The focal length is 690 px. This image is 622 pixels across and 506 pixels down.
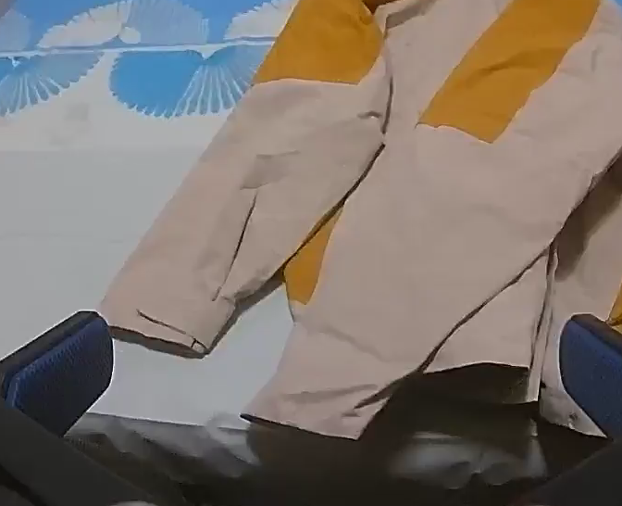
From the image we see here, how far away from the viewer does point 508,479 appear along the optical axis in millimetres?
527

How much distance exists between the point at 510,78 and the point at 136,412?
0.51 metres

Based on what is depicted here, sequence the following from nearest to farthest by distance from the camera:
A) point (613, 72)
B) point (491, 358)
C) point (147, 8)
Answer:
point (491, 358) < point (613, 72) < point (147, 8)

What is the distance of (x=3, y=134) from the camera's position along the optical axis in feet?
2.78

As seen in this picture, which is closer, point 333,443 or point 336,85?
point 333,443

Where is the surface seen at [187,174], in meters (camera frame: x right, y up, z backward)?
(-0.136, 0.084, -0.754)

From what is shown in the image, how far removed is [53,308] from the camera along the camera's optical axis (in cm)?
64.5

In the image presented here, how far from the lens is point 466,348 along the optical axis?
47.8 centimetres

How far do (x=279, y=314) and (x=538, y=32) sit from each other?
1.531ft

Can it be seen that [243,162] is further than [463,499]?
Yes

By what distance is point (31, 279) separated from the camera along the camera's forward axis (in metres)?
0.67

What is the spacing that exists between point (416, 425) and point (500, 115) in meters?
0.33

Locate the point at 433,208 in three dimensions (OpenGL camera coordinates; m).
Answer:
(0.105, 0.038, -0.589)

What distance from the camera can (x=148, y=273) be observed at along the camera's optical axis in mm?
662

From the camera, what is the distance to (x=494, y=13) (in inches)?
34.08

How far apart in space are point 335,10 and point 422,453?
0.55 m

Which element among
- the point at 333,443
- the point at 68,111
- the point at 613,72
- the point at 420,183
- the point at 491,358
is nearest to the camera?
the point at 491,358

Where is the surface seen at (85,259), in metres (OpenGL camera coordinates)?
(-0.229, -0.010, -0.685)

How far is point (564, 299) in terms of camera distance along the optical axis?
22.46 inches

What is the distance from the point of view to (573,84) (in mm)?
694

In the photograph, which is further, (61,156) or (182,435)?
(61,156)

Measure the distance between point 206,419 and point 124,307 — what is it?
145 millimetres

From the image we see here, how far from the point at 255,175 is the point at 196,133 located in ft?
0.44
